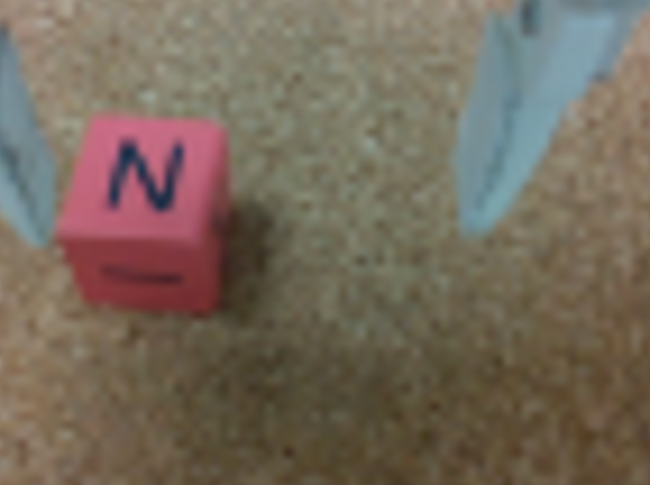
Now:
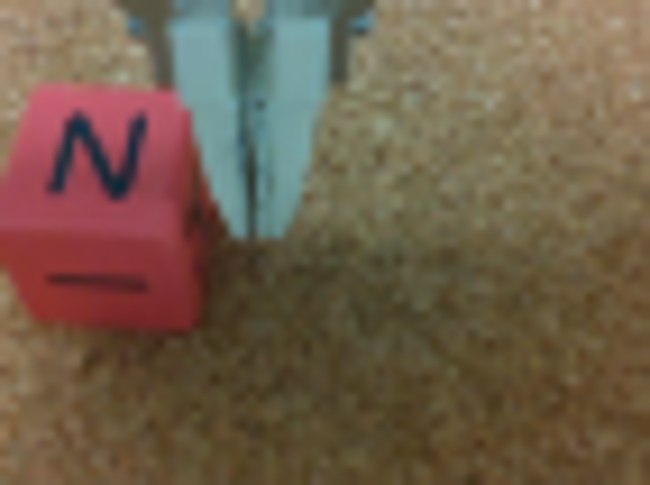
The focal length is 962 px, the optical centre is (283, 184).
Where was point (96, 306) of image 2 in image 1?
[136, 293]
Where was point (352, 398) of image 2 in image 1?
[338, 369]
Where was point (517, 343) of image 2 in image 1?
[469, 328]
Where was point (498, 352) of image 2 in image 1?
[454, 335]
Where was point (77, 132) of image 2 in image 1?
[130, 157]
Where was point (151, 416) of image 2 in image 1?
[178, 380]
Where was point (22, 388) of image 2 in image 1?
[77, 357]
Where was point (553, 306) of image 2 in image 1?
[499, 300]
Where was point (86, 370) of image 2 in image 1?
[129, 343]
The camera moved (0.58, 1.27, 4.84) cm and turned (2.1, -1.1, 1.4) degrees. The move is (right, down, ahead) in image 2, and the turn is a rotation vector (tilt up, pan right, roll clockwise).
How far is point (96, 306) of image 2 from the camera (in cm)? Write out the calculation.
In image 1: (136, 293)
Lens distortion: small
Corrected for the turn = (136, 293) rotated by (-2.1, 1.1, -1.4) degrees = (157, 332)
Parallax in x = 157 - 96 = 61 px
Pixels from centre = 157 - 283 = -126 px
Depth = (focal length * move right - pixels from centre * move ahead) / parallax = (962 * 0.58 - (-126) * 4.84) / 61 = (557.96 - (-609.84)) / 61 = 1167.8 / 61 = 19.1 cm
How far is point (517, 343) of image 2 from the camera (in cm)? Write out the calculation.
In image 1: (469, 328)
Lens distortion: small
Corrected for the turn = (469, 328) rotated by (-2.1, 1.1, -1.4) degrees = (493, 360)
Parallax in x = 493 - 517 = -24 px
Pixels from centre = 493 - 283 = 210 px
Depth = (focal length * move right - pixels from centre * move ahead) / parallax = (962 * 0.58 - 210 * 4.84) / (-24) = (557.96 - 1016.4) / (-24) = -458.44 / (-24) = 19.1 cm
